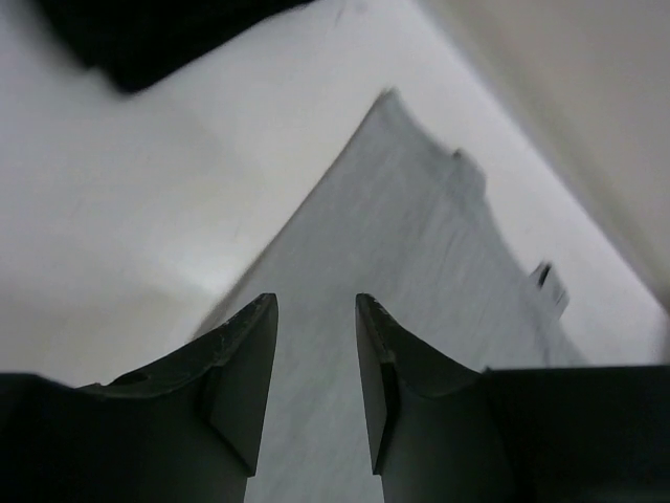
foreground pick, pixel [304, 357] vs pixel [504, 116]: Pixel [304, 357]
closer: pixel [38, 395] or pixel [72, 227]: Pixel [38, 395]
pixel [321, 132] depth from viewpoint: 0.27 m
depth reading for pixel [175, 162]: 0.21 m
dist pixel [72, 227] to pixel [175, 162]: 0.06 m
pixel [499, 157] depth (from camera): 0.37 m
